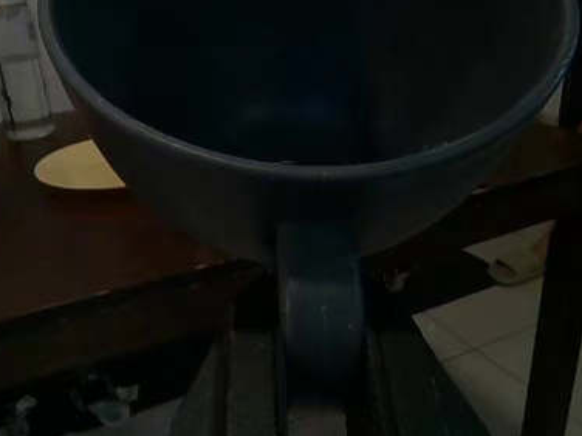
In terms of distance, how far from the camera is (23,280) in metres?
0.50

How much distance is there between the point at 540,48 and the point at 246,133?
8.2cm

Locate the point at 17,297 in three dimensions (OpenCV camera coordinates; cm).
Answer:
(-21.5, 6.2, 47.9)

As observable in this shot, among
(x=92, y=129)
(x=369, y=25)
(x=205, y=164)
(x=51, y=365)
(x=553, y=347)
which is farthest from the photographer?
(x=553, y=347)

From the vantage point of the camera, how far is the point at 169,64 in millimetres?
151

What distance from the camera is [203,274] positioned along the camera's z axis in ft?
1.69

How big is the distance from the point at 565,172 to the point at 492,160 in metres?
0.66

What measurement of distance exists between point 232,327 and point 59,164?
0.73m

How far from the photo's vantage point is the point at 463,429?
7.7 cm

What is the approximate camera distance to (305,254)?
0.09m

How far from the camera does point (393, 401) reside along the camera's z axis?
0.254ft

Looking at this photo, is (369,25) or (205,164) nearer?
(205,164)

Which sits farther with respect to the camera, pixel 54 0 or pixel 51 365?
pixel 51 365

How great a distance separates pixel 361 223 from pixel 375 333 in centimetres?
1.7

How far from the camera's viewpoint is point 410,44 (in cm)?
15.1

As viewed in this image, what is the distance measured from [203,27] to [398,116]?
5.4 centimetres

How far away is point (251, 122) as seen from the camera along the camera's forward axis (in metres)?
0.17

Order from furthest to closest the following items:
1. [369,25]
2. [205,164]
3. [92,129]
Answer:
[369,25], [92,129], [205,164]

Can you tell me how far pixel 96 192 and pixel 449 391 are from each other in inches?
25.24

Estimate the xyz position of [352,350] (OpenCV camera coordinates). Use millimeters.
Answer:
(8, 18, 85)

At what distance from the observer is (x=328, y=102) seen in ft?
0.55

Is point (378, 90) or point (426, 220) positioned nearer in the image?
point (426, 220)

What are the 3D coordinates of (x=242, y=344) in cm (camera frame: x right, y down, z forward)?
(-0.6, 1.6, 8.3)
